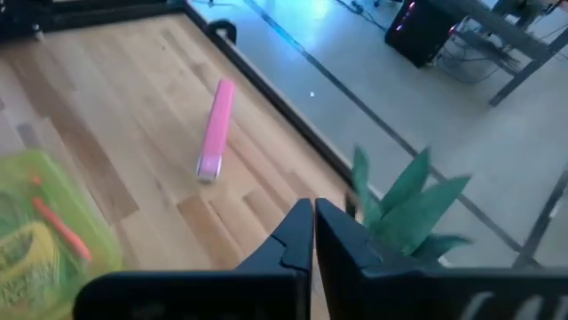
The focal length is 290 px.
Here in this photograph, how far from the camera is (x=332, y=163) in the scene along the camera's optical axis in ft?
1.896

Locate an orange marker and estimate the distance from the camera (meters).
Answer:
(60, 228), 0.384 meters

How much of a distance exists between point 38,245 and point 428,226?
1.612ft

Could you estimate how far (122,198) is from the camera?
0.428 metres

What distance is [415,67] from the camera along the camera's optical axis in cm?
265.4

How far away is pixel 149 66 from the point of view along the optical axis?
600 mm

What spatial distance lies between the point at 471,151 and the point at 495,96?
921 mm

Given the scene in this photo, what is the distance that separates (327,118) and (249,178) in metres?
1.532

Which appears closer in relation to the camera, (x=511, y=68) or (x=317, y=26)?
(x=317, y=26)

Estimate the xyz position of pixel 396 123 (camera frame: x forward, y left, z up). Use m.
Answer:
(2.144, -0.793, 0.285)

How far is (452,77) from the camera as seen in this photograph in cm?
274.2

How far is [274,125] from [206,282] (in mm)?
566

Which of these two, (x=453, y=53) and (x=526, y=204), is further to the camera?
(x=453, y=53)

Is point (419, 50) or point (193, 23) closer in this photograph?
point (193, 23)

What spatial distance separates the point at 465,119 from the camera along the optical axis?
96.48 inches

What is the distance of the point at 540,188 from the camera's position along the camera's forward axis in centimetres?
223.8

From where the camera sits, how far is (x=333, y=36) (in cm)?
253.6

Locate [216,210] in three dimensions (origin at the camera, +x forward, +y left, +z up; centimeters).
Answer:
(45.9, 11.6, -7.7)

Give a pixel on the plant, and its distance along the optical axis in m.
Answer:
[414,210], 0.355 m
